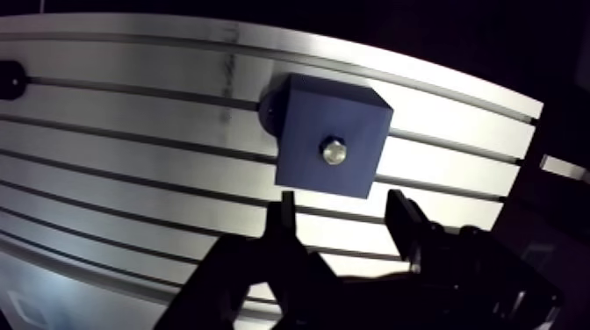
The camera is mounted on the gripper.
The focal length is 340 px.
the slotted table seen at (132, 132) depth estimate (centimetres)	31.4
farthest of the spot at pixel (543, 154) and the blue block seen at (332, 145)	spot at pixel (543, 154)
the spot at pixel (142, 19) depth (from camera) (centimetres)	26.6
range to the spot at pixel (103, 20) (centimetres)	26.5
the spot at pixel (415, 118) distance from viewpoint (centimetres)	30.0
